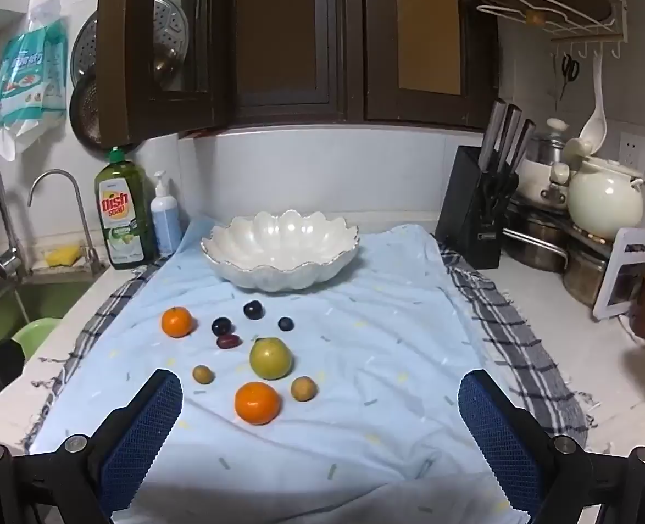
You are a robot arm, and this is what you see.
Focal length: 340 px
How much distance separates the camera from the spot at pixel <315, 422>? Use a full sentence.
The depth at the spot at pixel <315, 422> is 31.2 centimeters.

Estimate the true distance between the spot at pixel <363, 406> and the spot at pixel <228, 204>. Use a full sentence.
The real-world distance between the spot at pixel <363, 406> and the spot at pixel <228, 204> is approximately 55.2 centimeters.

For my depth test, please say which of the spot at pixel <363, 406> and the spot at pixel <454, 108> is the farther object. Use a full sentence.
Checking the spot at pixel <363, 406> against the spot at pixel <454, 108>, the farther from the camera turns out to be the spot at pixel <454, 108>.

Give me the range from the camera to the spot at pixel <181, 109>. Use a full sentence.
The distance between the lens and the spot at pixel <181, 109> is 51.0 centimeters.

Of the two, the spot at pixel <228, 204> and the spot at pixel <127, 313>, which is closest to the camera? Use a full sentence.
Of the spot at pixel <228, 204> and the spot at pixel <127, 313>, the camera is closer to the spot at pixel <127, 313>.

How far away does the spot at pixel <482, 67> sit from the point where this was shot? Use a full sentence.
Looking through the camera, the spot at pixel <482, 67> is about 69.1 centimeters away.

